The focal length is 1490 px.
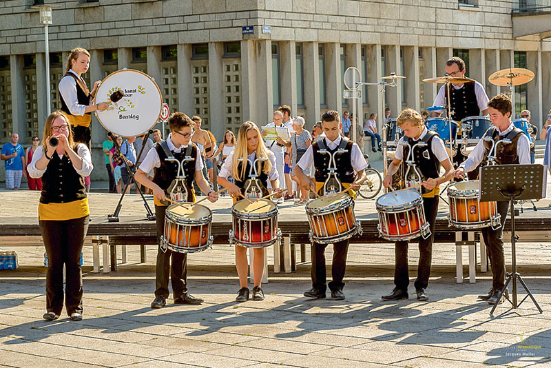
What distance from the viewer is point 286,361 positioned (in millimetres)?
11188

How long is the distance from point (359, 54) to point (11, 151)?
14.5 metres

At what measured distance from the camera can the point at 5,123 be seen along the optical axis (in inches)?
1984

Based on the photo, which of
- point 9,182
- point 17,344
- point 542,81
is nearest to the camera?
point 17,344

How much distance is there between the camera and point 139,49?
46.6m

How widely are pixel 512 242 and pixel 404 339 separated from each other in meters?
1.87

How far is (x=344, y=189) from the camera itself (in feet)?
49.0

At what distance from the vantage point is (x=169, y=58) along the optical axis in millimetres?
46010

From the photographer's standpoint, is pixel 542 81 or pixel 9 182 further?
pixel 542 81

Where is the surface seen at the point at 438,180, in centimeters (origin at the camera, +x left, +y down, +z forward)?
(-159, -3, 1456)

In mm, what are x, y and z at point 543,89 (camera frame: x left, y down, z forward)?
(-11429, -4045, 63707)

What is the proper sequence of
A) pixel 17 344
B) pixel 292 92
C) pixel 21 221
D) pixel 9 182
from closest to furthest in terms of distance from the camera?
1. pixel 17 344
2. pixel 21 221
3. pixel 9 182
4. pixel 292 92

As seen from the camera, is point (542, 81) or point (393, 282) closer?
point (393, 282)

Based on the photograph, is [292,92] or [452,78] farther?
[292,92]

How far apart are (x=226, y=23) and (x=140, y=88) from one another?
86.8 ft

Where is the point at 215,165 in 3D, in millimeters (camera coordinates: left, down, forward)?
(1266, -388, 31690)

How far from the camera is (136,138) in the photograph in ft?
119

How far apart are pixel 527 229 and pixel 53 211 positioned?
561 centimetres

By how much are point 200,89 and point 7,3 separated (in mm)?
8290

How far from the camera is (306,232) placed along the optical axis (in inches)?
679

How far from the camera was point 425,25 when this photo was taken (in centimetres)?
5197

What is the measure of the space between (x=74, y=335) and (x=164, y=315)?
153cm

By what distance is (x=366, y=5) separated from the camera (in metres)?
48.1
